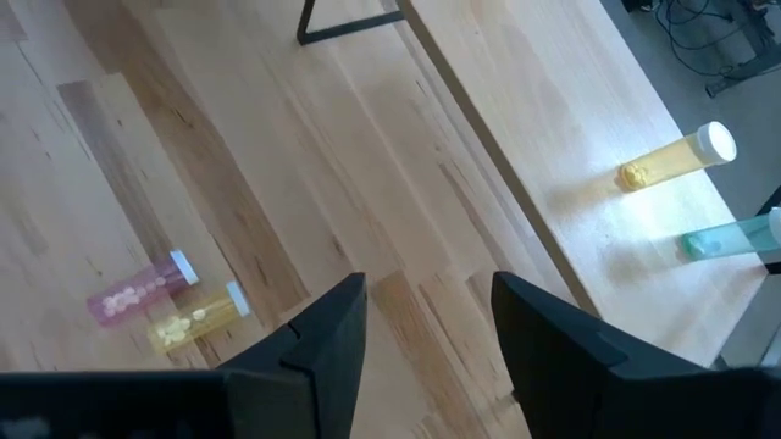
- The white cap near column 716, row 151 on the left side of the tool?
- Nope.
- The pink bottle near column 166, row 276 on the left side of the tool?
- Yep.
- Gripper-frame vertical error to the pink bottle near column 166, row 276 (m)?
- Shift 0.080 m down.
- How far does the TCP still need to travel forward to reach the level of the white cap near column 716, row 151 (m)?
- 0.140 m or so.
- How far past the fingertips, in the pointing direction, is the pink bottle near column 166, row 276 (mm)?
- I'd say 151 mm.
